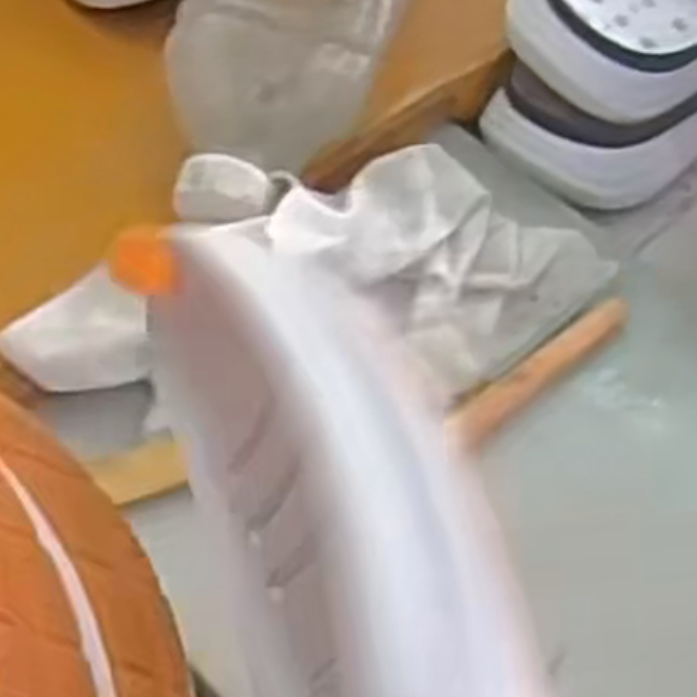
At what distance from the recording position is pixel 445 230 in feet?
1.884

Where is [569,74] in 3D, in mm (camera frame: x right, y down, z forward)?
(100, -124, 606)

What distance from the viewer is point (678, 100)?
59.9 centimetres

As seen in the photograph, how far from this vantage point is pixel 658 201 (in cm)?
62.2

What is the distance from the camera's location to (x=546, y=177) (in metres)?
0.619

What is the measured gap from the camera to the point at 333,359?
0.300 meters

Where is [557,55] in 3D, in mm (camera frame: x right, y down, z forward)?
(95, -133, 608)

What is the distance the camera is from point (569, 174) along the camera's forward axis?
616mm

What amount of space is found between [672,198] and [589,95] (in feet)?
0.214

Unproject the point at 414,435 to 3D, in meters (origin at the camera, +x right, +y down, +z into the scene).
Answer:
(0.014, 0.018, 0.293)

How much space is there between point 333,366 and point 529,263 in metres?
0.289

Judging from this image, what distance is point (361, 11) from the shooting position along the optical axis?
58.5 cm

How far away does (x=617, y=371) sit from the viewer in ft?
1.775

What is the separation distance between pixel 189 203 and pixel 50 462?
233 millimetres

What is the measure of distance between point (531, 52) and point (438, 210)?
0.330 ft

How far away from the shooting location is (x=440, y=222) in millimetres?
573
